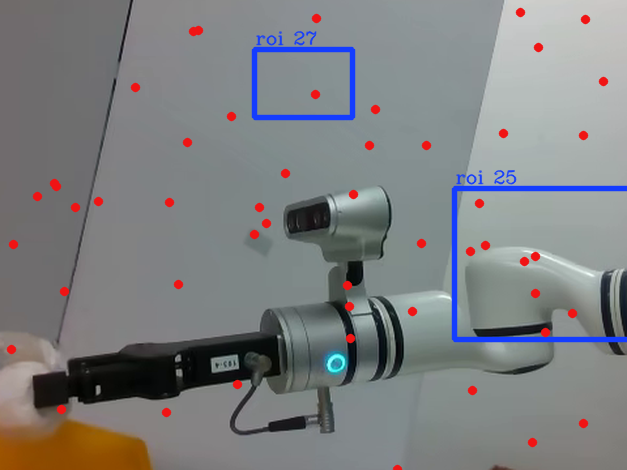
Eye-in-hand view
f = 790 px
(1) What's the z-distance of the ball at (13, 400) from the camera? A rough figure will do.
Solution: 48 cm
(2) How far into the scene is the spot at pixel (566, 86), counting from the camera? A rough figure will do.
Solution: 278 cm
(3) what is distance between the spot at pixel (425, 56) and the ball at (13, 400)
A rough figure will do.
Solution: 58 cm
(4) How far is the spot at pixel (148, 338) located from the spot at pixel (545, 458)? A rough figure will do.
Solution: 248 cm
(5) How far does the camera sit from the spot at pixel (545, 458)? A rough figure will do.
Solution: 301 cm
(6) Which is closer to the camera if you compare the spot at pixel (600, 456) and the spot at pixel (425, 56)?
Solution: the spot at pixel (425, 56)
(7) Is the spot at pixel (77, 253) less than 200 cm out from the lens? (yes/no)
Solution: yes
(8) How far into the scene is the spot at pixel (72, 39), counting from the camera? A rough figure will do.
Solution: 80 cm
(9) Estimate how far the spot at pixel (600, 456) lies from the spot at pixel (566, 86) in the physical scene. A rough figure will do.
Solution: 137 cm
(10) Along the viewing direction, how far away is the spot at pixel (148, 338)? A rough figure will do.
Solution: 89 cm
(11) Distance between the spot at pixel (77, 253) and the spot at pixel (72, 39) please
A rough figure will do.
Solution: 24 cm
